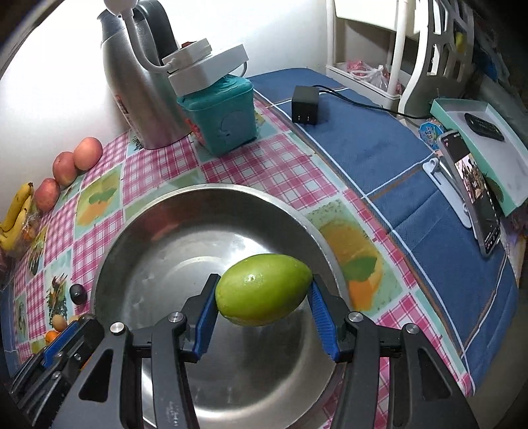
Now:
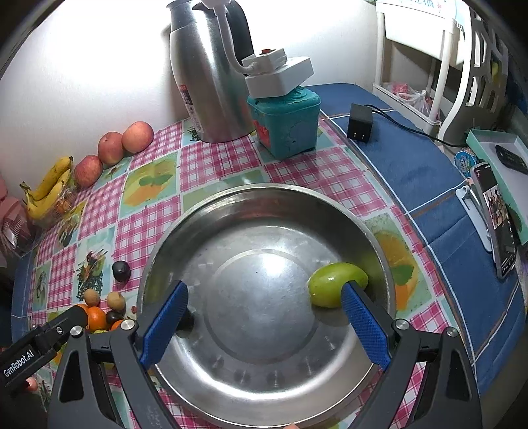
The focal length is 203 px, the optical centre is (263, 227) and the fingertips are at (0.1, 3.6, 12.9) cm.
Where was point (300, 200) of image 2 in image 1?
[230, 199]
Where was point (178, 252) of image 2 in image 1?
[121, 269]
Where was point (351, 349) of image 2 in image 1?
[308, 359]
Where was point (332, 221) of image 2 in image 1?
[267, 218]
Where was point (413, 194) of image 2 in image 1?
[371, 174]
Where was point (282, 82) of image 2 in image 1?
[204, 73]
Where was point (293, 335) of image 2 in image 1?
[241, 346]
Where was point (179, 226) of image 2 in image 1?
[116, 243]
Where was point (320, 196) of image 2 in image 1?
[250, 191]
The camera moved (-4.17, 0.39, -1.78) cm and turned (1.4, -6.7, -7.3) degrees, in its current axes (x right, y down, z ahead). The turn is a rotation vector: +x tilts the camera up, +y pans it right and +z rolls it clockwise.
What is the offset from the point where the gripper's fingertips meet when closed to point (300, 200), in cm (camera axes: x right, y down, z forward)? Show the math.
Same point in image 1: (230, 199)
Lens distortion: small
Without the rotation = (230, 199) rotated by (-1.4, 6.7, 7.3) degrees = (257, 202)
Shift in x = 257 - 300 = -43 px
Pixels from centre = 257 - 263 = -6 px
Depth = (focal length · move right - pixels from centre · move ahead) / shift = (203 · (-4.17) - (-6) · (-1.78)) / (-43) = (-846.51 - 10.68) / (-43) = -857.19 / (-43) = 19.9 cm
Right of the camera ≈ 3.8 cm
Down from the camera ≈ -2.7 cm
Offset = (right, down, depth) - fingertips = (3.8, -2.7, 19.9) - (0.1, 3.6, 12.9) = (3.7, -6.3, 7.0) cm
Between the fingers? no
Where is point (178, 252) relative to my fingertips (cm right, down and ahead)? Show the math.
Same point in image 1: (121, 269)
Lens distortion: too large to triangulate
Depth ≈ 20.3 cm
Right of the camera ≈ -9.1 cm
Down from the camera ≈ 2.7 cm
Offset = (right, down, depth) - fingertips = (-9.1, 2.7, 20.3) - (0.1, 3.6, 12.9) = (-9.2, -0.9, 7.4) cm
Between the fingers? no
